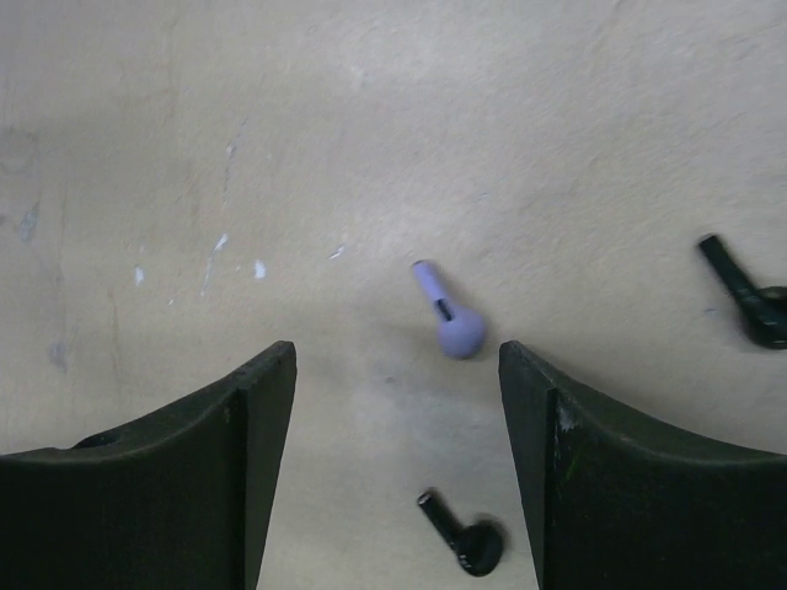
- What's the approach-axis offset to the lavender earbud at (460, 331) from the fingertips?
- 8 mm.
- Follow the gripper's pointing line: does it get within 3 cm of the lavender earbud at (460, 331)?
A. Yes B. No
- A
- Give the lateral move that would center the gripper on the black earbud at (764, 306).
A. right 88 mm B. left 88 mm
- A
